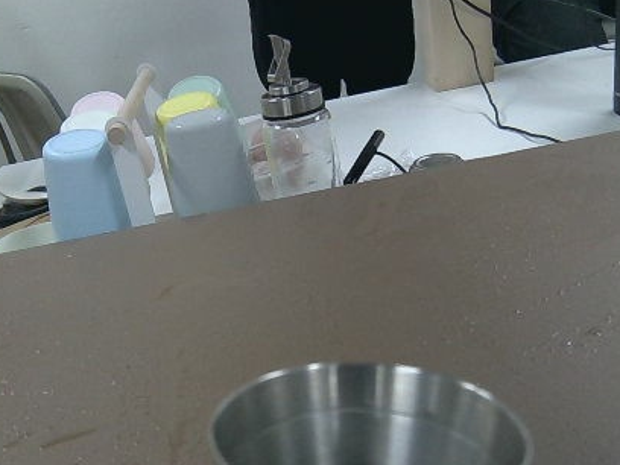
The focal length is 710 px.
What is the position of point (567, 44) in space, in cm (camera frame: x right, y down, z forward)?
(45.0, -32.7, 126.9)

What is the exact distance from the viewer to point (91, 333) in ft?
1.291

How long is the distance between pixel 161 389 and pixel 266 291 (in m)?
0.096

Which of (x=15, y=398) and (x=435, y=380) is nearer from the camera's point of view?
(x=435, y=380)

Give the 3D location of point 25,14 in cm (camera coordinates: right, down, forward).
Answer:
(-86.5, -66.1, 217.3)

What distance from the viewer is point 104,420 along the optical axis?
1.045 feet

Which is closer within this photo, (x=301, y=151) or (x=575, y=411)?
(x=575, y=411)

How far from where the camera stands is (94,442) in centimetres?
30.4

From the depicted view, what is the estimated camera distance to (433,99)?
1.104 metres

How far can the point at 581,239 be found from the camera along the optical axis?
0.402m

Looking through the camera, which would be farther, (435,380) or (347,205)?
(347,205)

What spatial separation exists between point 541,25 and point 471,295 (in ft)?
3.541

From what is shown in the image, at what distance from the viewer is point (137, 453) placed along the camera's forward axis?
0.293m

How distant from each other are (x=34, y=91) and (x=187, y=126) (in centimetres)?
82.4

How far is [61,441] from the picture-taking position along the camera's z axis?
0.309m

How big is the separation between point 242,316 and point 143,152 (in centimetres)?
25.2

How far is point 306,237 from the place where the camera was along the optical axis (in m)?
0.464

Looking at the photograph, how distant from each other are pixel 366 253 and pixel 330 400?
0.219 m

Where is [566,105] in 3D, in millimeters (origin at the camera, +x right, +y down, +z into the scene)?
(342, -169, 964)

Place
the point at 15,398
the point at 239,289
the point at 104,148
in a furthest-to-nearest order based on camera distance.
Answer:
the point at 104,148
the point at 239,289
the point at 15,398

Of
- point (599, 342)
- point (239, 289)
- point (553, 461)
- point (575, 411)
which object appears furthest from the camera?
point (239, 289)

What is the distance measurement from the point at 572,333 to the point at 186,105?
407 mm

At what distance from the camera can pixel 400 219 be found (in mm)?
467
